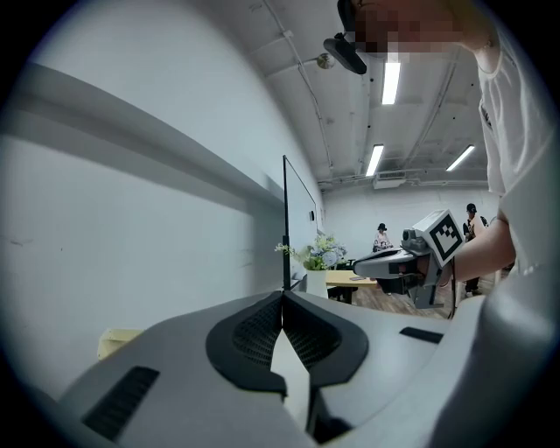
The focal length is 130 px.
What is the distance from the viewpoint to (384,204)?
425.8 centimetres

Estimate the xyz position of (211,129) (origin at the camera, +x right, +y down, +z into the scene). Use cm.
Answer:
(-33.3, -45.5, 51.2)

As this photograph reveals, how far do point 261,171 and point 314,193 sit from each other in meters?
2.841

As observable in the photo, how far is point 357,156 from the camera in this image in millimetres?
3312

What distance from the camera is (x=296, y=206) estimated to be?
3.543 ft

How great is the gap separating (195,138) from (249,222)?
680 millimetres

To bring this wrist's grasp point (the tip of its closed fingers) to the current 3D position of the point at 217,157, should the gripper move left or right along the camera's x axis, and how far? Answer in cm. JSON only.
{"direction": "left", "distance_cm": 31.4}

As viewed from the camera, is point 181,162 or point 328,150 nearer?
point 181,162

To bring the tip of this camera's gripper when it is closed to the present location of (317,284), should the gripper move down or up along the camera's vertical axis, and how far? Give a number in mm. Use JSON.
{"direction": "down", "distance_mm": 171}

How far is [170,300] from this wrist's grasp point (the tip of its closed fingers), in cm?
62.6

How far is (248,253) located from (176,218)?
0.559 metres

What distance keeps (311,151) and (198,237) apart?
11.053 ft

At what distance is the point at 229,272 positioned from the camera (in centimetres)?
76.6

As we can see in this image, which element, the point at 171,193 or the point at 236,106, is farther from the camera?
the point at 236,106

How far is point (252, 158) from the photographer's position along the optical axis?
84.5 centimetres

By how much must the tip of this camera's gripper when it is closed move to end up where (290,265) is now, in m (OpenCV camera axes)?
(0.056, 0.204, 0.685)

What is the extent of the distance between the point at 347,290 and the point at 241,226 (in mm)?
1571

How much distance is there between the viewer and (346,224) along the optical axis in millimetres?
4847

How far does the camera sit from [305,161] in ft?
9.398

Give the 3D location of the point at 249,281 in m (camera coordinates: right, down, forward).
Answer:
(-0.229, 0.427, 0.925)

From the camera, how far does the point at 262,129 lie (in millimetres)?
1026

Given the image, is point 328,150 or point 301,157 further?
point 328,150

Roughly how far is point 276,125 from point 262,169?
866mm

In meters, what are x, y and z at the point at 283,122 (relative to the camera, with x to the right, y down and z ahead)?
(0.050, -1.518, 1.686)

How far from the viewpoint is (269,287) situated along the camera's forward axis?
1158mm

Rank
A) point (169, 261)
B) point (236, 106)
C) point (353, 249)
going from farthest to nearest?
1. point (353, 249)
2. point (236, 106)
3. point (169, 261)

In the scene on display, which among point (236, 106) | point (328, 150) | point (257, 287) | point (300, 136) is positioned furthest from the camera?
point (328, 150)
